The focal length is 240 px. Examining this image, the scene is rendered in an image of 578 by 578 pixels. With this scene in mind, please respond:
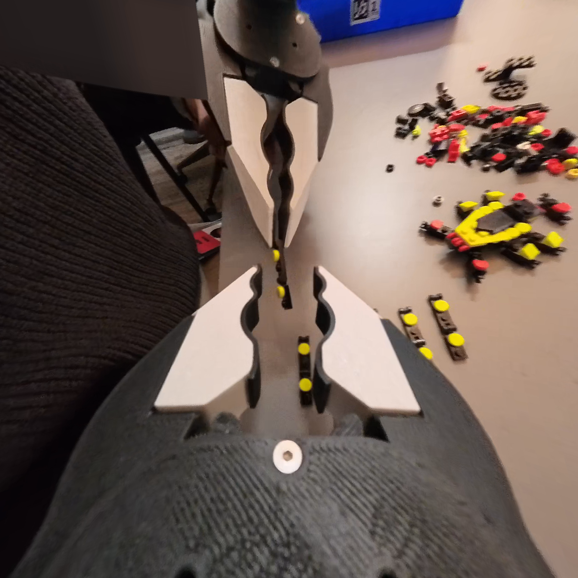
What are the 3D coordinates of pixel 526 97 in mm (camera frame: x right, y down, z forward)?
(246, -198, 252)

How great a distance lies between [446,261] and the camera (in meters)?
0.190

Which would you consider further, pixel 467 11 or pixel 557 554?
pixel 467 11

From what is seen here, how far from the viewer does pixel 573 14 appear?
298 mm

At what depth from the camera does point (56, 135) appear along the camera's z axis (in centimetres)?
15.5

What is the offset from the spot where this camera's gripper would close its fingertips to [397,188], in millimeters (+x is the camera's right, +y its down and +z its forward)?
(104, -82, 80)

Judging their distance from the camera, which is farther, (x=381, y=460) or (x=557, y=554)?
(x=557, y=554)

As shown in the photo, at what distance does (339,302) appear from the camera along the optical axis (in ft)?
0.332

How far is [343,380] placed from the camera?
69 mm

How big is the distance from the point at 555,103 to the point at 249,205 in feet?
1.075

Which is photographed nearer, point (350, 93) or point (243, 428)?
point (243, 428)

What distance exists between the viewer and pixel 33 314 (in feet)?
0.453

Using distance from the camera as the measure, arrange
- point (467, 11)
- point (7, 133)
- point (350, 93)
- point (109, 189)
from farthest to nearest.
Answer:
point (467, 11), point (350, 93), point (109, 189), point (7, 133)

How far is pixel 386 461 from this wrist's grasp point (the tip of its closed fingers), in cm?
11.6

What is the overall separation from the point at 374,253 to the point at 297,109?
4.74 inches

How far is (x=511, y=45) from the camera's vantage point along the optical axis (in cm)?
29.5

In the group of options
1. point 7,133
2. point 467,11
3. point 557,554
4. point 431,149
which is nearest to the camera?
point 557,554

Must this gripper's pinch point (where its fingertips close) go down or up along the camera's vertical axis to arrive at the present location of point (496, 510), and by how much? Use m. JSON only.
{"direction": "down", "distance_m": 0.056}

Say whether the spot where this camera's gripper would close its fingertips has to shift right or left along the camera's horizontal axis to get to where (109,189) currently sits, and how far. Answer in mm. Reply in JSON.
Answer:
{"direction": "left", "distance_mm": 134}

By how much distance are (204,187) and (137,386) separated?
4.827ft

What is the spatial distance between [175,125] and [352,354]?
1.200ft

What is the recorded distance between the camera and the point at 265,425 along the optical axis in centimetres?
16.2

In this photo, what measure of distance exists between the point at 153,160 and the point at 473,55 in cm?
180.2

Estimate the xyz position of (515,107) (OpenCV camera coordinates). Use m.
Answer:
(0.228, -0.183, 0.244)

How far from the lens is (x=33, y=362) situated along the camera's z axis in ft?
0.436

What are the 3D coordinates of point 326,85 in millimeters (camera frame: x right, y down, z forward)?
(27, -145, 173)

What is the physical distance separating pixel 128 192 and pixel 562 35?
0.508 m
